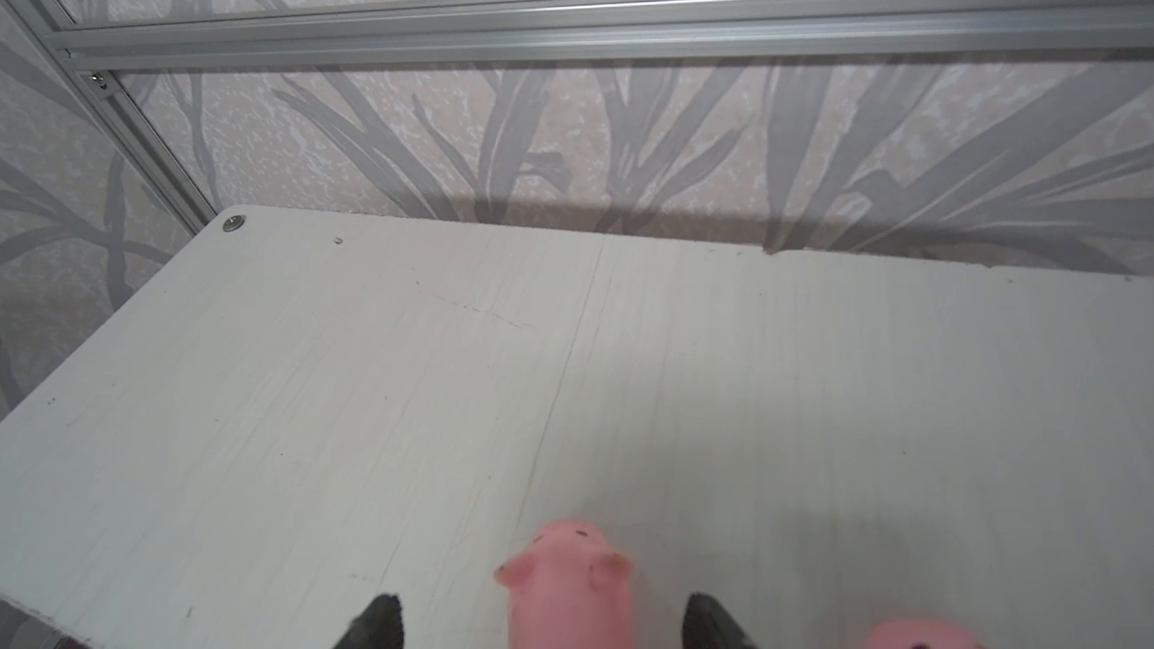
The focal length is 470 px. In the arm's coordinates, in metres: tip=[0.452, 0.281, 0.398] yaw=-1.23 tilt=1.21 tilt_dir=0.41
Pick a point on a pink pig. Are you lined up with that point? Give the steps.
Pink pig: at (569, 641)
Where the gripper would land, going straight down: (542, 635)
Gap right in the image: about 0.006 m
Gap up in the image: about -0.001 m
Image right, in the arm's axes = (cos(yaw), sin(yaw)) = (cos(-1.23), sin(-1.23)) = (0.334, -0.942)
Image up, in the arm's axes = (-sin(yaw), cos(yaw)) = (0.942, 0.334)
Move = gap right * image right + gap up * image up = 0.006 * (0.334, -0.942) + (-0.001) * (0.942, 0.334) = (0.001, -0.006) m
Goal = tip + move = (0.452, 0.281) + (0.001, -0.006) = (0.453, 0.275) m
Length of the move = sqrt(0.001^2 + (-0.006)^2) = 0.006 m
Lined up (within 0.02 m)? 0.006 < 0.02, so yes
